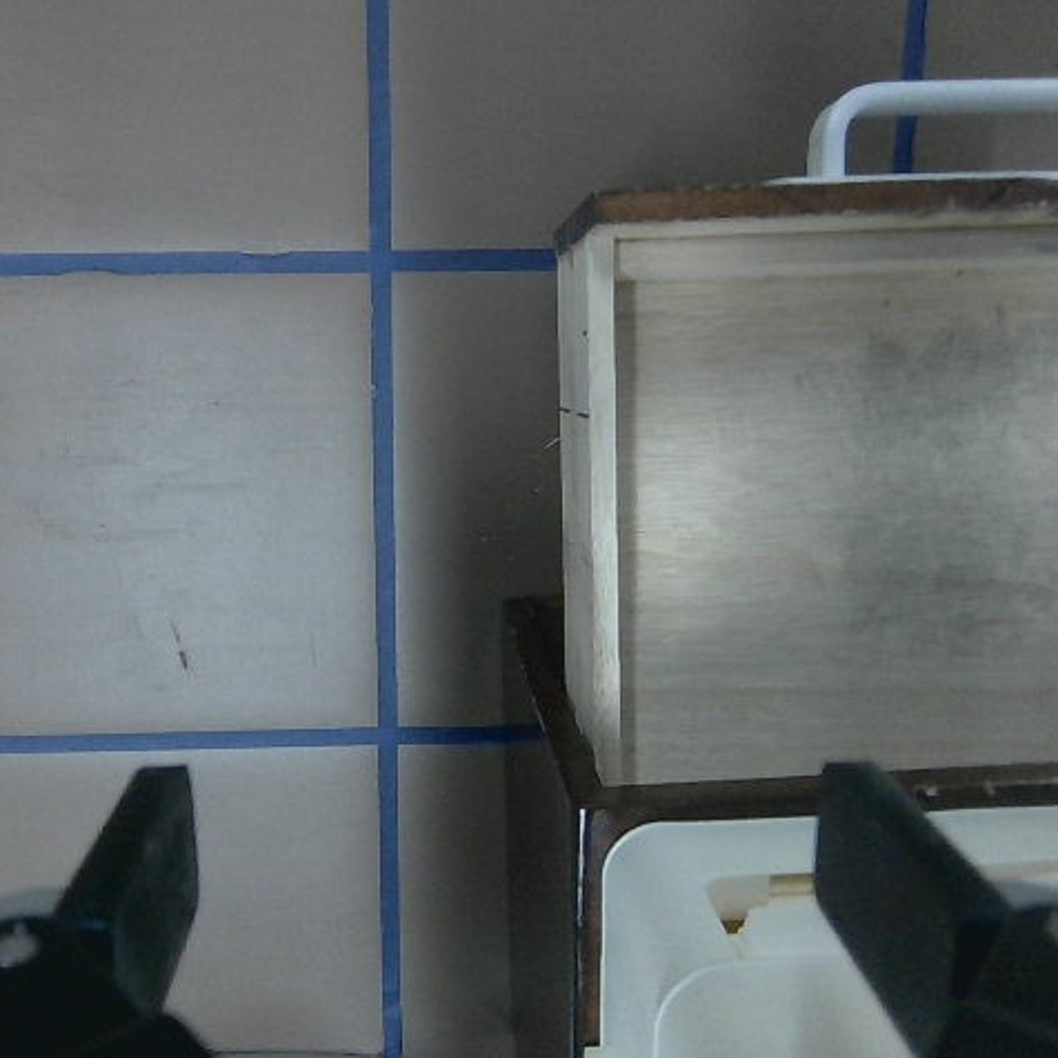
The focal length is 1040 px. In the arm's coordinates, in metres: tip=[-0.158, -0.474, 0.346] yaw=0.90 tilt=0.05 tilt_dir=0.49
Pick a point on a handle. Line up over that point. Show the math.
Handle: at (1052, 92)
Where the gripper would land: (441, 443)
Error right in the picture ≈ 0.228 m
Error up in the picture ≈ 0.140 m
Picture right, in the arm's axes = (cos(yaw), sin(yaw)) = (cos(0.90), sin(0.90)) = (0.622, 0.783)
Picture up, in the arm's axes = (-sin(yaw), cos(yaw)) = (-0.783, 0.622)
Move = error right × picture right + error up × picture up = 0.228 × (0.622, 0.783) + 0.140 × (-0.783, 0.622) = (0.032, 0.266) m
Goal = tip + move = (-0.158, -0.474) + (0.032, 0.266) = (-0.126, -0.208) m
Length of the move = √(0.032² + 0.266²) = 0.268 m
Lined up already (within 0.02 m)? 0.268 ≥ 0.02, so no
